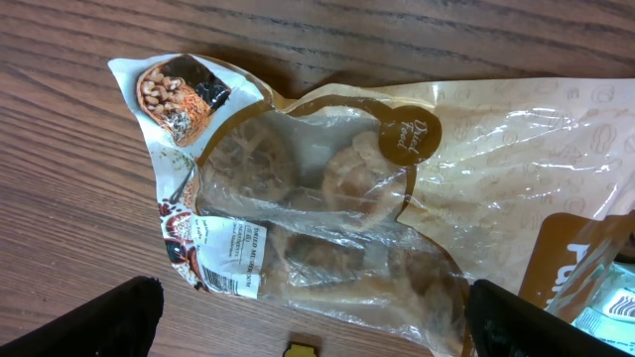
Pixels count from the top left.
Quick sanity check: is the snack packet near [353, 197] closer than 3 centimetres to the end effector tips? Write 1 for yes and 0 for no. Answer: 0
